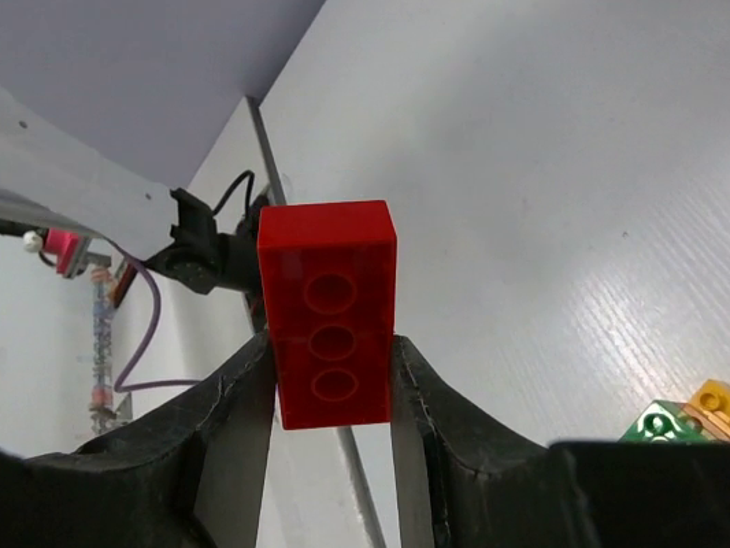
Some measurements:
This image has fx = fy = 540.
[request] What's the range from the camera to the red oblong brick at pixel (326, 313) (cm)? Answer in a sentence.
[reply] From the viewpoint of this photo, the red oblong brick at pixel (326, 313) is 13.1 cm away.
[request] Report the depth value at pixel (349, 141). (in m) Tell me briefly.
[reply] From the lens, pixel (349, 141) is about 0.572 m away.
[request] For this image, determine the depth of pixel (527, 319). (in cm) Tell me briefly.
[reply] Pixel (527, 319) appears at a camera distance of 36.6 cm.
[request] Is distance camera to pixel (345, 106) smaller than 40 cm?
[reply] Nope.
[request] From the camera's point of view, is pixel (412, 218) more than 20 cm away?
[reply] Yep.
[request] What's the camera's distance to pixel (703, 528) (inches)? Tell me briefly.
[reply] The z-distance from the camera to pixel (703, 528) is 1.2 in.
